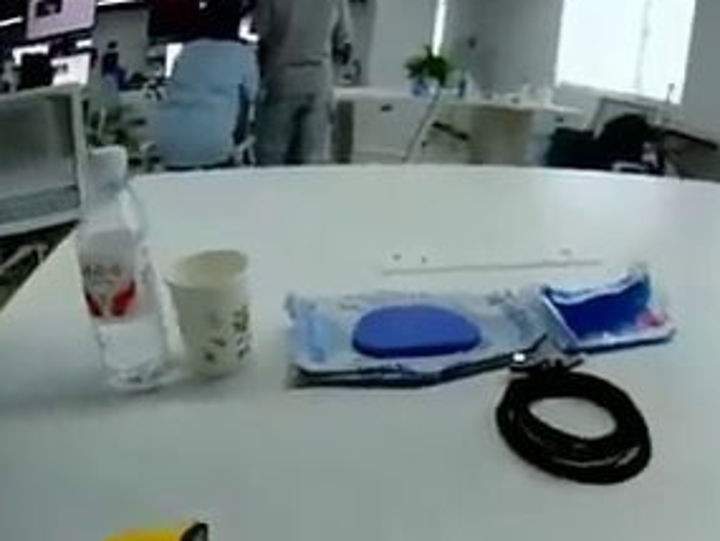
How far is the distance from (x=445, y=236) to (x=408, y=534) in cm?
50.5

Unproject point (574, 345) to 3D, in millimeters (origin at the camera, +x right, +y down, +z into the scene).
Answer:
(185, 64, 435)

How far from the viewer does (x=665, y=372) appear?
1.323 feet

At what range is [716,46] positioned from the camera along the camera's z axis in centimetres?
248.6

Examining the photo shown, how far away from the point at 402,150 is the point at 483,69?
3.146 metres

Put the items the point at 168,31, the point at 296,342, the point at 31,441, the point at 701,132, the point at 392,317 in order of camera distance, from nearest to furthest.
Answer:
the point at 31,441, the point at 296,342, the point at 392,317, the point at 701,132, the point at 168,31

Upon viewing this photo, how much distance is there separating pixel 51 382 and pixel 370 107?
2951 millimetres

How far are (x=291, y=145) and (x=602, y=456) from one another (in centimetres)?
268.9

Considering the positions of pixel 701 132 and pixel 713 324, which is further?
pixel 701 132

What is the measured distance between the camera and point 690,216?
897mm

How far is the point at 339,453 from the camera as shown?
32.8 centimetres

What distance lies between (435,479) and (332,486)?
63 mm

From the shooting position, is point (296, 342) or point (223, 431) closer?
point (223, 431)

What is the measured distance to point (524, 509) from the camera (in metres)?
0.276

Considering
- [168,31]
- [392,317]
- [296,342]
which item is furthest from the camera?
[168,31]

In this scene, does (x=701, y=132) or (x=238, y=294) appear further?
(x=701, y=132)

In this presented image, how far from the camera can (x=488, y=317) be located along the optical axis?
47.4cm

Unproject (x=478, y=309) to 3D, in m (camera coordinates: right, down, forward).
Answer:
(0.110, 0.036, 0.488)

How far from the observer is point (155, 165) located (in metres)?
2.592

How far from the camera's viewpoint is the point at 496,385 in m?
0.397

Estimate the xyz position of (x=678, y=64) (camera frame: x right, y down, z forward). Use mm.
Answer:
(2018, -1416, 2902)

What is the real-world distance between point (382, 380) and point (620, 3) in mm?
4176

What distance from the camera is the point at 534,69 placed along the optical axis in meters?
4.720
